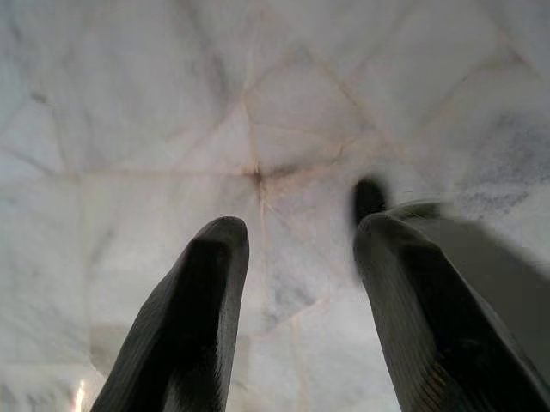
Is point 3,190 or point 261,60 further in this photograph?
point 3,190

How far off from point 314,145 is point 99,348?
25.51 inches

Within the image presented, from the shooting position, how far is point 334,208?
0.651 meters

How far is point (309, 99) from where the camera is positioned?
634 mm

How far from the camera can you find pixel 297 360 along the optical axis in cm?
69.7

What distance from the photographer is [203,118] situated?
0.660 m

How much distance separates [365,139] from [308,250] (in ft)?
0.761

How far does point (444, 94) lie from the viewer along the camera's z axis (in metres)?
0.608

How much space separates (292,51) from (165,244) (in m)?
0.444

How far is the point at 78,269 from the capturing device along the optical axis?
2.483ft

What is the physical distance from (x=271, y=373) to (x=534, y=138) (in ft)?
2.174

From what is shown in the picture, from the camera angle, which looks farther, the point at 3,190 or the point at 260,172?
the point at 3,190

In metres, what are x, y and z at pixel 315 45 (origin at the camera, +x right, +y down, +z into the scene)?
(0.071, -0.294, 0.623)

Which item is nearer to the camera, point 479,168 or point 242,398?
point 479,168

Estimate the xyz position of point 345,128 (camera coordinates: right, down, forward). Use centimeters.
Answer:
(12.5, -14.5, 63.2)

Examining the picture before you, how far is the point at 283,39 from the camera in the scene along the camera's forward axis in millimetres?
628

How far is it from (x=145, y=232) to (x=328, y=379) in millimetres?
475

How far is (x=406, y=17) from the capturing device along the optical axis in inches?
23.63

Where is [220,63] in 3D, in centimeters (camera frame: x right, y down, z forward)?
(-10.5, -27.1, 64.6)

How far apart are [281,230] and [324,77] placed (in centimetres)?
29.4

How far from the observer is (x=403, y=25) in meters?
0.602
